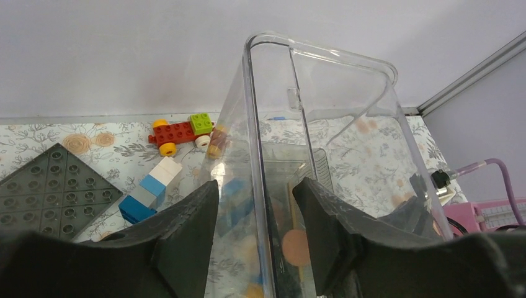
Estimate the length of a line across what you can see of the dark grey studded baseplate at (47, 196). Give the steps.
Actual size ≈ 12.7 cm
Edges: (21, 168), (80, 232)
Size in the image = √((80 − 21)² + (232 − 168)²) = 87 px
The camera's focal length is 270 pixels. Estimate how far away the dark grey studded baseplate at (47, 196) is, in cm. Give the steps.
Distance = focal length × actual size ÷ size in the image = 270 × 12.7 ÷ 87 = 39.4 cm
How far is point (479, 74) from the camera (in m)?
0.686
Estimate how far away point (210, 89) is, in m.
0.475
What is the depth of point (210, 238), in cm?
12.5
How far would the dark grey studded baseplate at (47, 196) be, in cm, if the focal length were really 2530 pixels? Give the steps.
Distance = focal length × actual size ÷ size in the image = 2530 × 12.7 ÷ 87 = 369.3 cm
